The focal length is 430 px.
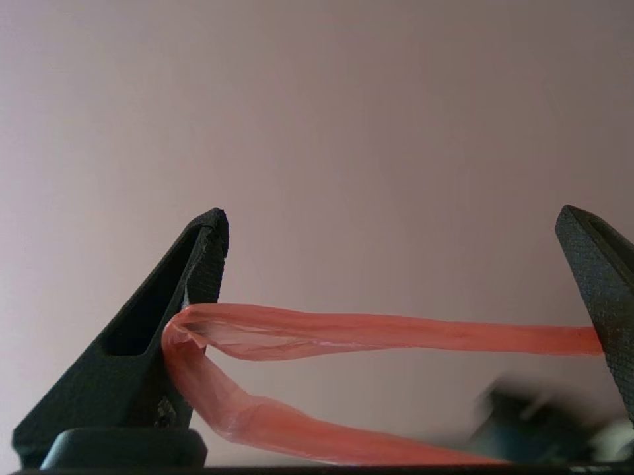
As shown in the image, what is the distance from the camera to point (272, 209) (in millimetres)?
901

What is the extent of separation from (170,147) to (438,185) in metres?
0.563

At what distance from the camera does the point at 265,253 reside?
2.964 feet

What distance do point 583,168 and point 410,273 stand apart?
16.03 inches

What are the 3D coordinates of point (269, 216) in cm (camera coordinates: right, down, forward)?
(-9.7, -4.4, 90.2)

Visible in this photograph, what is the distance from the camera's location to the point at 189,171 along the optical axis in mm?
924

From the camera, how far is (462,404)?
0.852 m

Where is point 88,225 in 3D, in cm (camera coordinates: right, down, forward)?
(-48.1, -2.5, 95.5)

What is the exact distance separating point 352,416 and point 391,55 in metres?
0.752

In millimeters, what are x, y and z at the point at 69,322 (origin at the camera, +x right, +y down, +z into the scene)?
(-529, 183, 968)

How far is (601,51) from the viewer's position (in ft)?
2.627

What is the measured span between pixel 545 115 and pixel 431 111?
230mm

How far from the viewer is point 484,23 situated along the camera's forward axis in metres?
0.839

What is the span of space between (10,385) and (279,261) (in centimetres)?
65.7

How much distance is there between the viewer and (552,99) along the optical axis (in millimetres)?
815

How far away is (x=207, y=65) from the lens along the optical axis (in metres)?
0.908

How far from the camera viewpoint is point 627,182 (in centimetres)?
78.9

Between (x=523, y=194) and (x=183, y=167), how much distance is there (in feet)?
2.305
